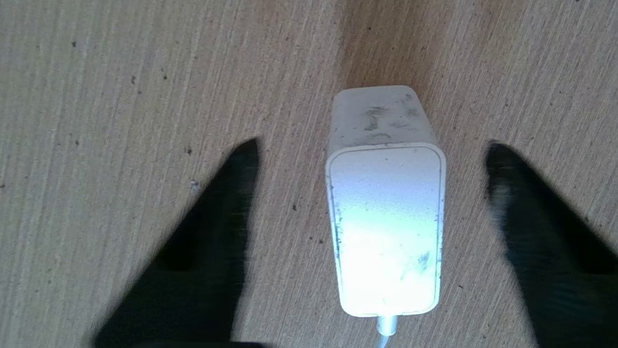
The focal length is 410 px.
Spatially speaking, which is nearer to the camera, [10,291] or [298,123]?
[298,123]

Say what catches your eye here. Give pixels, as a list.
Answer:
- adapter [384, 220]

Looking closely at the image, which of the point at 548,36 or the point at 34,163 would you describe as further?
the point at 34,163

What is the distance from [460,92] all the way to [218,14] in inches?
3.58

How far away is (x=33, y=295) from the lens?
0.18m

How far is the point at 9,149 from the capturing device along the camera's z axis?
6.58 inches

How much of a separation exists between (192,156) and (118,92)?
3.6cm

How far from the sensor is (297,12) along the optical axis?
0.469 feet

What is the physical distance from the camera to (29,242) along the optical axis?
17.5cm

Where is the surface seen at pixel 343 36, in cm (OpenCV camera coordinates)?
(1.2, -4.9, 14.3)

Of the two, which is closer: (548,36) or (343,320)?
(548,36)

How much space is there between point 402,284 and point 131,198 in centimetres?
11.6

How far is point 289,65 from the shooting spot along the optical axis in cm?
14.7

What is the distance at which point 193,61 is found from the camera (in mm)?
151

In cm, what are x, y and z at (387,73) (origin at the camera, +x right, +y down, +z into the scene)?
(2.8, -3.6, 14.3)

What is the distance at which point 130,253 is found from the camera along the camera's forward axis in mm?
171

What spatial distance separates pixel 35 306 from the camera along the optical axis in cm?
18.1

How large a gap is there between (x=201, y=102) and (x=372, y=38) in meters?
0.07
